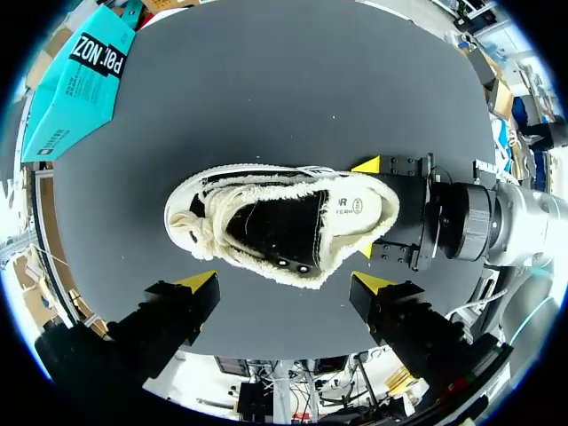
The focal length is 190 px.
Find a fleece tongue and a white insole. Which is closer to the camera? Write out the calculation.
Fleece tongue: pixel (279, 228), depth ≈ 13.5 cm
White insole: pixel (353, 208), depth ≈ 19.8 cm
Comparison: 13.5 < 19.8
Closer to the camera: fleece tongue
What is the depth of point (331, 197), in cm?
12.9
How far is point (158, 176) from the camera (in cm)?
21.0
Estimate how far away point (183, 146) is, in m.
0.206
